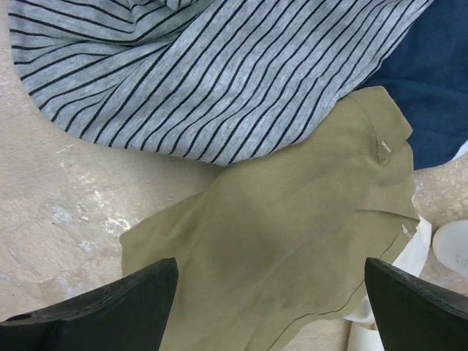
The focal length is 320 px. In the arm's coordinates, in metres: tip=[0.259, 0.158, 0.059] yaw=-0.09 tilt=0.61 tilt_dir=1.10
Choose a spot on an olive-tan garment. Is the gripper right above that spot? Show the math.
Olive-tan garment: at (281, 212)
Going straight down, the gripper lands at: (264, 248)
Offset right in the picture ≈ 0.008 m
Offset up in the picture ≈ 0.019 m
Picture right, in the arm's axes = (cos(yaw), sin(yaw)) = (cos(-0.09), sin(-0.09)) = (0.996, -0.090)
Picture up, in the arm's axes = (-sin(yaw), cos(yaw)) = (0.090, 0.996)
Move = offset right × picture right + offset up × picture up = 0.008 × (0.996, -0.090) + 0.019 × (0.090, 0.996) = (0.010, 0.018) m
Target = tip + move = (0.259, 0.158) + (0.010, 0.018) = (0.269, 0.176) m
Distance to move = √(0.010² + 0.018²) = 0.021 m
Lined up (within 0.02 m)? 0.021 ≥ 0.02, so no
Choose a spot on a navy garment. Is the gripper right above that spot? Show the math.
Navy garment: at (450, 80)
Going straight down, the gripper lands at: (264, 248)
Offset right in the picture ≈ 0.120 m
Offset up in the picture ≈ 0.087 m
Picture right, in the arm's axes = (cos(yaw), sin(yaw)) = (cos(-0.09), sin(-0.09)) = (0.996, -0.090)
Picture up, in the arm's axes = (-sin(yaw), cos(yaw)) = (0.090, 0.996)
Move = offset right × picture right + offset up × picture up = 0.120 × (0.996, -0.090) + 0.087 × (0.090, 0.996) = (0.127, 0.076) m
Target = tip + move = (0.259, 0.158) + (0.127, 0.076) = (0.386, 0.234) m
Distance to move = √(0.127² + 0.076²) = 0.148 m
Lined up (within 0.02 m)? 0.148 ≥ 0.02, so no
